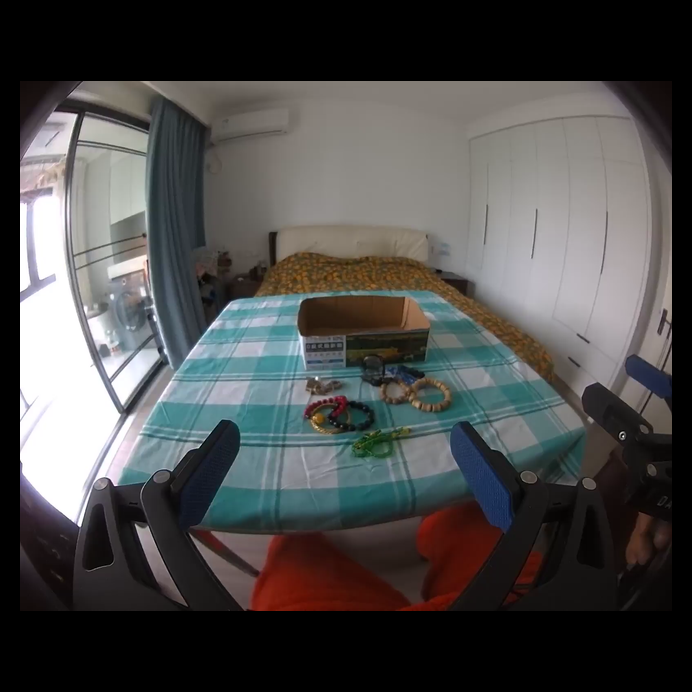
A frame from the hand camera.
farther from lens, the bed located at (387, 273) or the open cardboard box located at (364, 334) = The bed.
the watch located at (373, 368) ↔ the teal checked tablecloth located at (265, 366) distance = 0.24 metres.
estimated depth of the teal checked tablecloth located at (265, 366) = 0.54 metres.
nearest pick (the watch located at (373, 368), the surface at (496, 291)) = The watch located at (373, 368).
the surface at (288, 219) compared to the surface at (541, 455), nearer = The surface at (541, 455).
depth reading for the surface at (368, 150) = 2.10 metres.
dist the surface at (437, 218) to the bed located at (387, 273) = 1.09 metres.
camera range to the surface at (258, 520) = 0.25 metres.
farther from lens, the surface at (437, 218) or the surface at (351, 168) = The surface at (437, 218).
